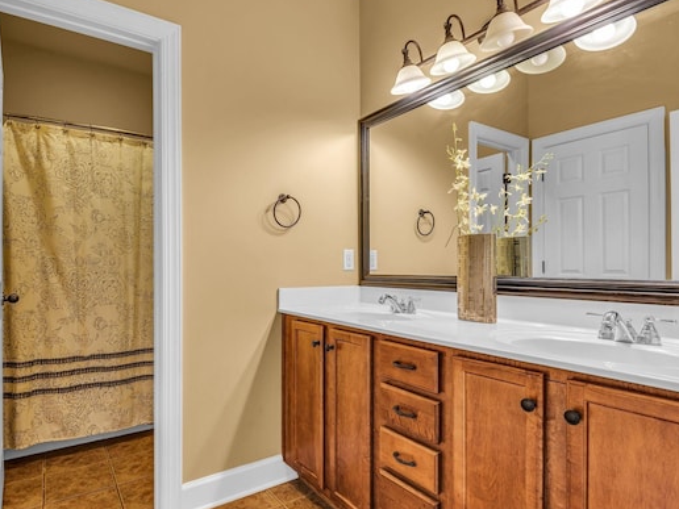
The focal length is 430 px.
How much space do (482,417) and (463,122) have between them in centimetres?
130

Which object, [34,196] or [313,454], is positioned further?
[34,196]

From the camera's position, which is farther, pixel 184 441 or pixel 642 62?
pixel 184 441

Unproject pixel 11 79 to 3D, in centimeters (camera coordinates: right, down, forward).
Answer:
(-190, -101, 235)

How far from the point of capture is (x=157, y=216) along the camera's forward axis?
1796 millimetres

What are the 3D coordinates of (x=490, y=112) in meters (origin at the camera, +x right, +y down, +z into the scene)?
(0.62, -0.59, 1.84)

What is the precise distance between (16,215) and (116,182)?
0.56 m

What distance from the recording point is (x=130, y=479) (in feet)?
6.83

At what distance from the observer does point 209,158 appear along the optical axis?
6.27 feet

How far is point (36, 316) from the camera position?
7.43 feet

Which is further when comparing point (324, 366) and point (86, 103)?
point (86, 103)

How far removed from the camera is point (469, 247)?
1.71 meters

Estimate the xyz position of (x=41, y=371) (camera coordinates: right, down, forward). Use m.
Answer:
(-1.69, 0.66, 2.27)

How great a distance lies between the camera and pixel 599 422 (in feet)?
3.16

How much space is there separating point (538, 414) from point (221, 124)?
1687mm

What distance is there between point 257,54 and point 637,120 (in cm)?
159

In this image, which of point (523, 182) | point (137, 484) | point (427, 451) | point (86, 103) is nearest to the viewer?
point (427, 451)

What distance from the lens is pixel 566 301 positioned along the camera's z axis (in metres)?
1.57

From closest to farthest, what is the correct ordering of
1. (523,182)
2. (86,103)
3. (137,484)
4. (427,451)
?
(427,451), (523,182), (137,484), (86,103)

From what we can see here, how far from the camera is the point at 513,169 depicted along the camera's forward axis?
174 centimetres

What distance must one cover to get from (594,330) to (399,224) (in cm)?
102

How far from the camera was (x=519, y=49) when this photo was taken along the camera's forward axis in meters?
1.71

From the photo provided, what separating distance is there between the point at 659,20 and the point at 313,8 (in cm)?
154
